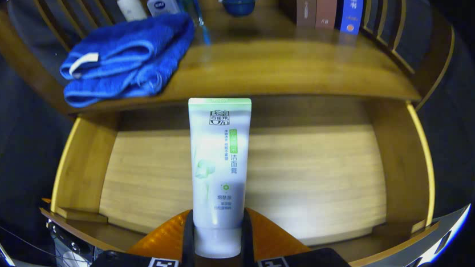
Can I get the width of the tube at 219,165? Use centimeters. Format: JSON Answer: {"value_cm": 3.4}
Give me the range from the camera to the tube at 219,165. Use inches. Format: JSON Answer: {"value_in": 4.5}
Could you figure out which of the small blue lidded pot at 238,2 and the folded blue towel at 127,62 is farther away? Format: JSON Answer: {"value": "small blue lidded pot"}
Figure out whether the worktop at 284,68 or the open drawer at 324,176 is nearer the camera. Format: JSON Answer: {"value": "worktop"}
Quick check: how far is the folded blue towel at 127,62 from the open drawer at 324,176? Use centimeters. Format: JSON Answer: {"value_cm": 30.8}
